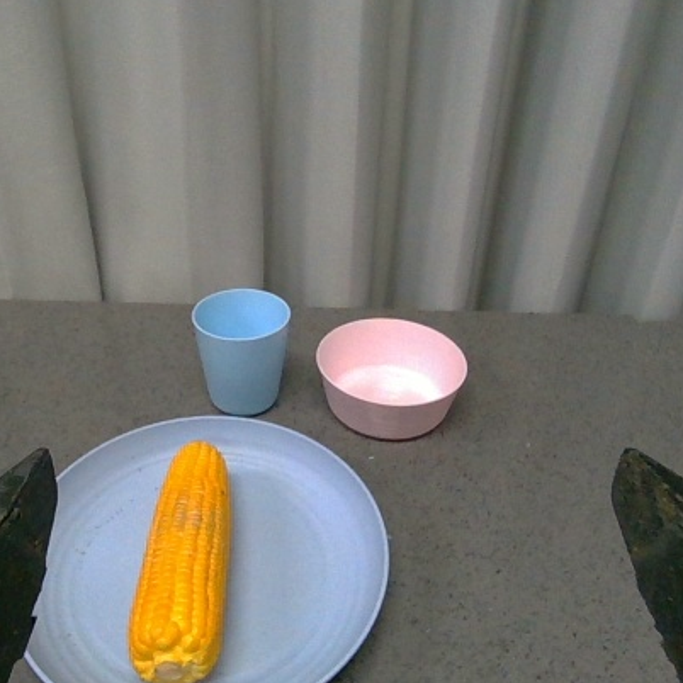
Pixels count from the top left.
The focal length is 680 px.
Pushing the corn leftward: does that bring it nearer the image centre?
No.
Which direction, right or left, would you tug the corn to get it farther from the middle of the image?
Left.
